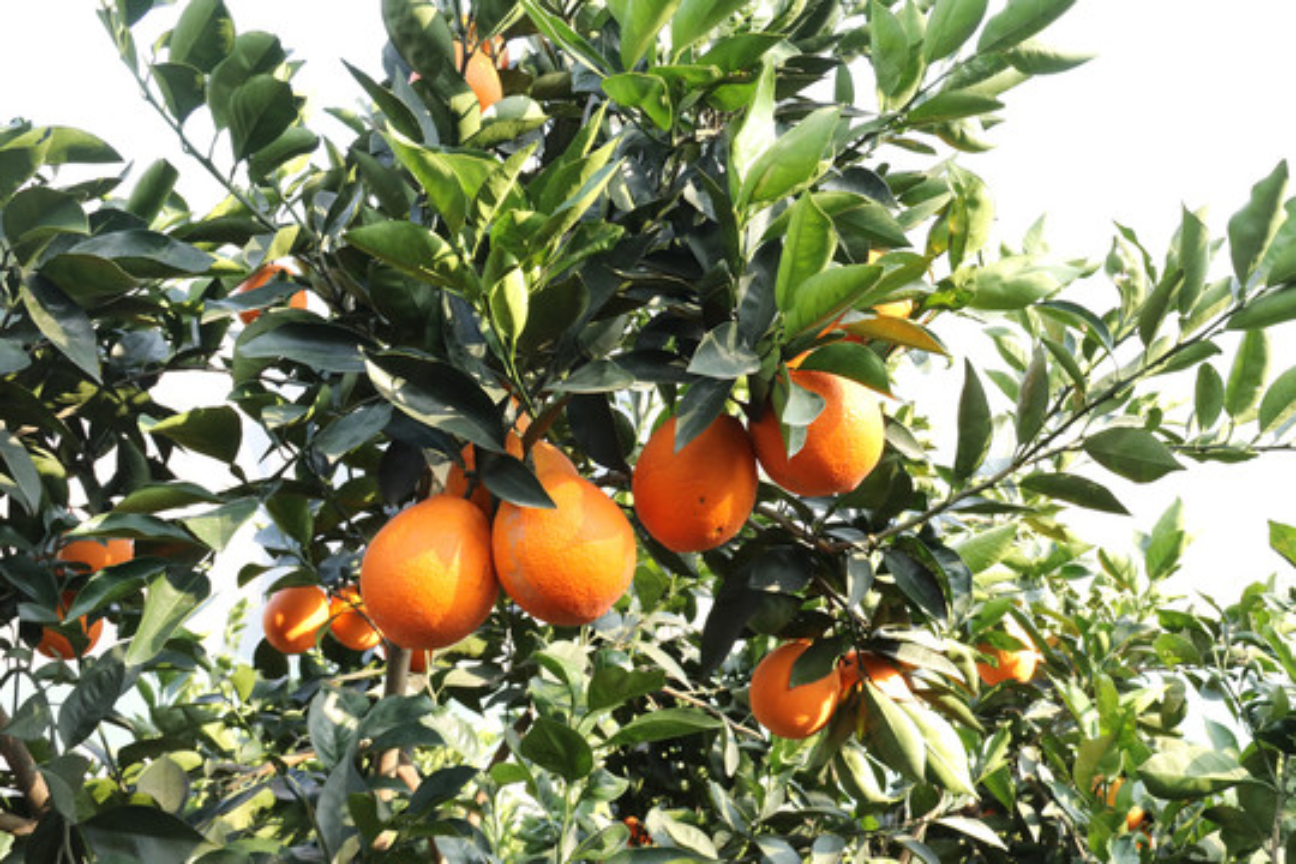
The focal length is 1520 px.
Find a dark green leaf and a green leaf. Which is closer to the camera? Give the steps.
Dark green leaf: at (438, 397), depth ≈ 74.8 cm
Green leaf: at (147, 253), depth ≈ 90.0 cm
Comparison: 74.8 < 90.0
Closer: dark green leaf
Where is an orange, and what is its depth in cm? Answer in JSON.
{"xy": [565, 546], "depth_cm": 75.3}
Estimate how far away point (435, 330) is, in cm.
82.2
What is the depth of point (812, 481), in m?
0.782
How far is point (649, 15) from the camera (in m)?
0.730
